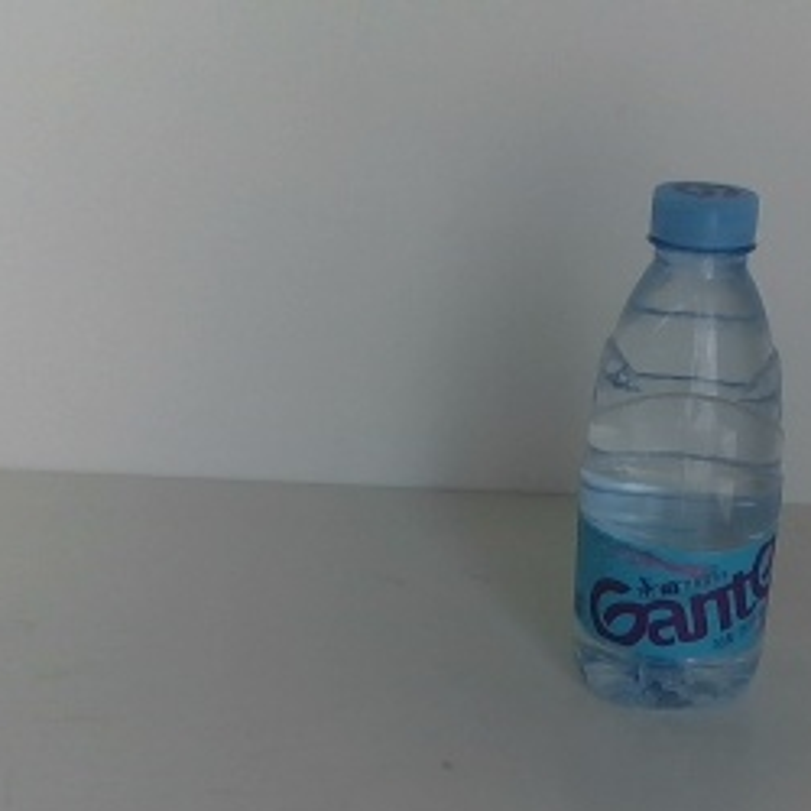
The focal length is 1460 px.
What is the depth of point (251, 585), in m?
0.563
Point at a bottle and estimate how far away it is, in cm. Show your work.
Location: (682, 433)
Endpoints: (671, 707), (692, 182)
Size in the image = √((692 − 671)² + (707 − 182)²) = 525 px
Real size ≈ 17.2 cm
Distance = focal length × real size ÷ size in the image = 1460 × 17.2 ÷ 525 = 47.8 cm
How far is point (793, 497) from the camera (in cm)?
67.8
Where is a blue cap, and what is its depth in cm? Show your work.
Location: (705, 212)
Endpoints: (653, 217), (757, 217)
Size in the image = 757 − 653 = 104 px
Real size ≈ 3.3 cm
Distance = focal length × real size ÷ size in the image = 1460 × 3.3 ÷ 104 = 46.3 cm
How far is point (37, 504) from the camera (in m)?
0.610
